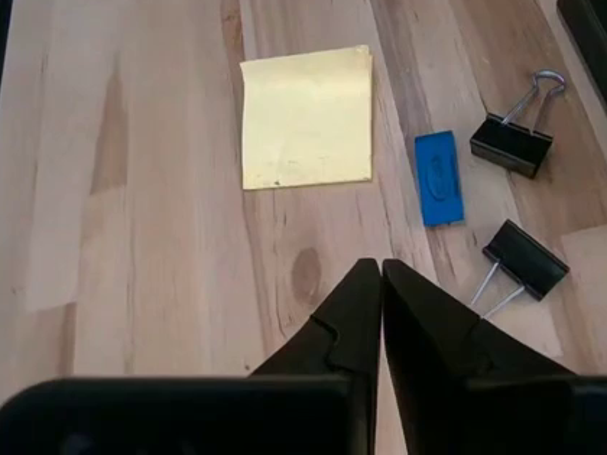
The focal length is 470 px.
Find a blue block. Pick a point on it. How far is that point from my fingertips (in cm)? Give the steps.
Where the fingertips would meet: pixel (385, 276), depth ~ 10.9 cm
Blue block: pixel (440, 176), depth ~ 22.9 cm
Ahead = object depth - fingertip depth = 22.9 - 10.9 = 12.0 cm
Right of the fingertips ~ 3.8 cm
Down from the fingertips ~ -2.8 cm
Total distance = sqrt(ahead**2 + right**2 + down**2) = sqrt(12.0**2 + 3.8**2 + (-2.8)**2) = 12.9 cm
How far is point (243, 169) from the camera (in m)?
0.27
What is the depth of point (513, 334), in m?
0.20
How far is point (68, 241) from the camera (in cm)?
30.6
